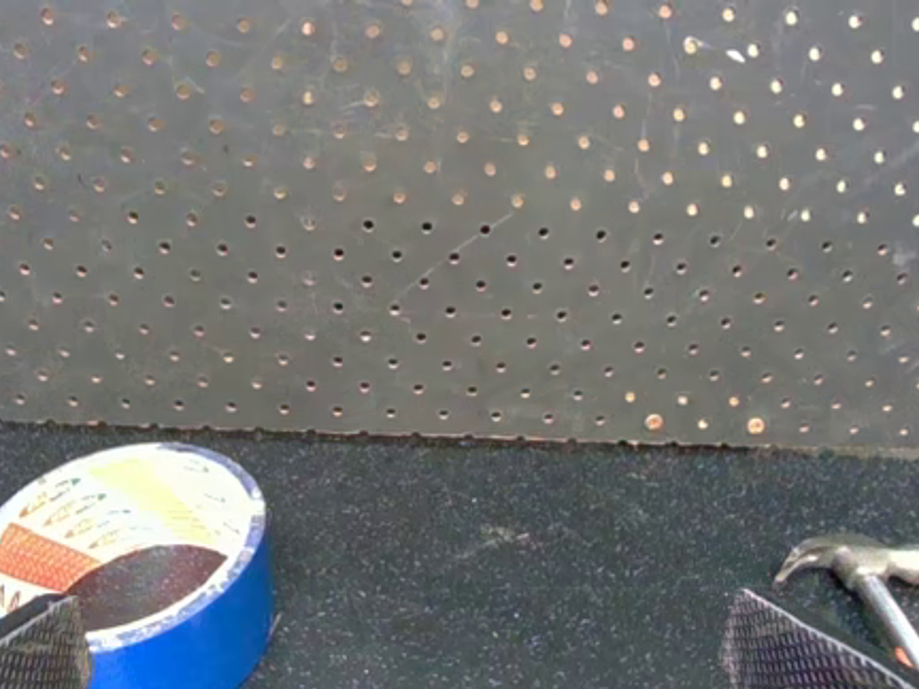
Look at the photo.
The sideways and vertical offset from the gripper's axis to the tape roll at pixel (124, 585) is 11 centimeters to the left and 12 centimeters down.
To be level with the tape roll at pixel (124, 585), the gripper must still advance 12 centimeters.
